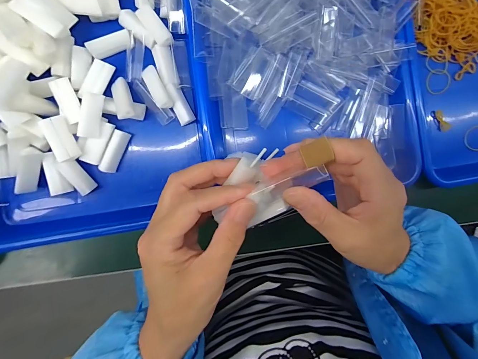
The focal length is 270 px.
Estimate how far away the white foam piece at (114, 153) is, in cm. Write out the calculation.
Endpoints: (123, 131), (105, 172)
Actual size ≈ 4.9 cm
Size in the image = √((123 - 105)² + (172 - 131)²) = 45 px
Depth = focal length · actual size / size in the image = 270 · 4.9 / 45 = 29.4 cm
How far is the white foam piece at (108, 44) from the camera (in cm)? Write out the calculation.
Endpoints: (89, 52), (131, 37)
Actual size ≈ 4.8 cm
Size in the image = √((131 - 89)² + (52 - 37)²) = 45 px
Depth = focal length · actual size / size in the image = 270 · 4.8 / 45 = 28.8 cm
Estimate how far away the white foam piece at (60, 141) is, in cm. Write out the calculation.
Endpoints: (50, 117), (71, 159)
Actual size ≈ 4.8 cm
Size in the image = √((71 - 50)² + (159 - 117)²) = 47 px
Depth = focal length · actual size / size in the image = 270 · 4.8 / 47 = 27.6 cm
